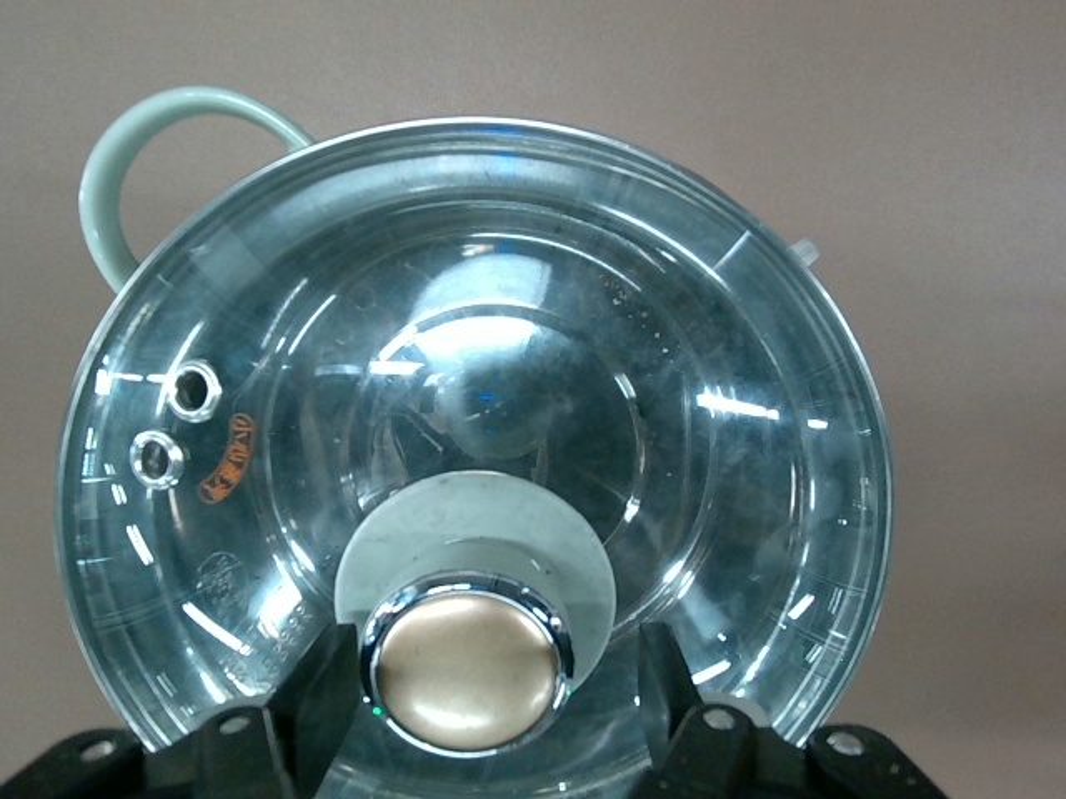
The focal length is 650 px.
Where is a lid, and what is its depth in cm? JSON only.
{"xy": [523, 300], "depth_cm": 21.0}
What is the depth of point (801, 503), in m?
0.21
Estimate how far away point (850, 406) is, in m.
0.19
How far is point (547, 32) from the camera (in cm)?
28.5
